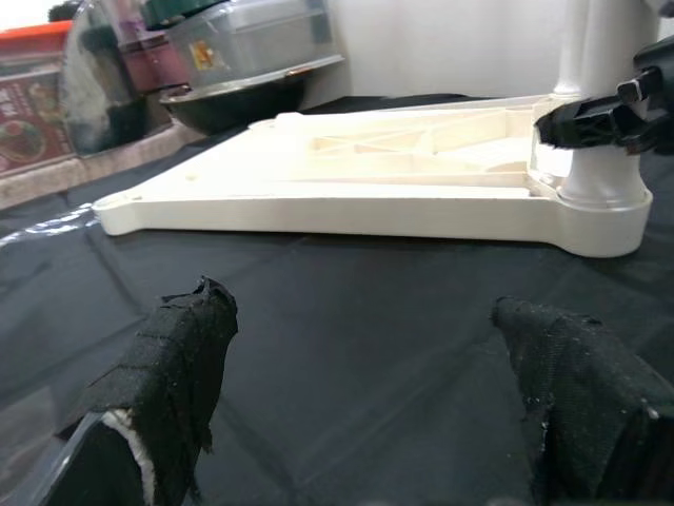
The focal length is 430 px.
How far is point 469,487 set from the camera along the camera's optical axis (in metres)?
0.159

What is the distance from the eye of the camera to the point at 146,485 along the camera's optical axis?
0.064 m

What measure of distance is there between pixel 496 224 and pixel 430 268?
5.9cm

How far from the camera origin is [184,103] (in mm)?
847

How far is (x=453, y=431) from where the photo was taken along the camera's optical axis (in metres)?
0.182

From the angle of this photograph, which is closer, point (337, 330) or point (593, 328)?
point (593, 328)

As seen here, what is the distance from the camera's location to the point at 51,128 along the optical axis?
92.7 cm

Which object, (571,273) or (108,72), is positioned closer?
(571,273)

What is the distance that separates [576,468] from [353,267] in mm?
257

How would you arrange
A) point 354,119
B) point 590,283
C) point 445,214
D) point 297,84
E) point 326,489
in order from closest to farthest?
point 326,489 < point 590,283 < point 445,214 < point 354,119 < point 297,84

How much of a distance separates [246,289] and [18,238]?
378 mm

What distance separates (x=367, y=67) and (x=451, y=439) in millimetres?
866

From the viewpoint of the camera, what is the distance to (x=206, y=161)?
542 mm

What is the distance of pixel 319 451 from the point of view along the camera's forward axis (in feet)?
0.612

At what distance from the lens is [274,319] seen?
0.283 m

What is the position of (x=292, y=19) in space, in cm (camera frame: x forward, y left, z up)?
(84.3, 9.6, 45.3)

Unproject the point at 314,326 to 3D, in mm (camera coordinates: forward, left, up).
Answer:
(269, 17, -47)

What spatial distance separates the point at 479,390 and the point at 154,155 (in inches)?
40.33

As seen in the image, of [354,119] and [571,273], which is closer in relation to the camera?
[571,273]

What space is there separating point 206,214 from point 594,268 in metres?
0.338

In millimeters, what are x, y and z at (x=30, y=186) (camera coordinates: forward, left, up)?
(910, 659, 137)

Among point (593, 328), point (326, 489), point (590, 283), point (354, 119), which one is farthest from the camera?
point (354, 119)

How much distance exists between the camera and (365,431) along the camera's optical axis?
0.627 feet
